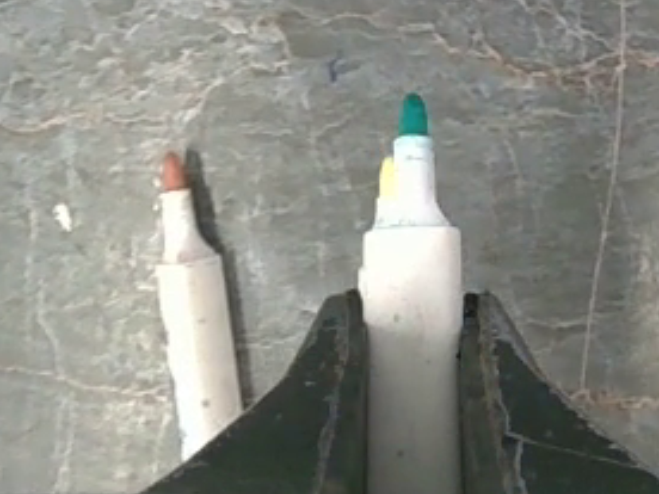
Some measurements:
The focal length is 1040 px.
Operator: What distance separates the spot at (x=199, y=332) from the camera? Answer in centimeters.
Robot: 19.8 cm
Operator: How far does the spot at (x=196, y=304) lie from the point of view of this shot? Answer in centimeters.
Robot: 19.7 cm
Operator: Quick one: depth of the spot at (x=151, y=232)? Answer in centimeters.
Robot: 20.6 cm
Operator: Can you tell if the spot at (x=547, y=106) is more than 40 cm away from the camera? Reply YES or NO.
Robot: NO
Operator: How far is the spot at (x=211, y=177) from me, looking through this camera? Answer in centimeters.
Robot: 20.2 cm
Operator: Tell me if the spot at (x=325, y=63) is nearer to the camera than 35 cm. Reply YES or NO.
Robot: YES
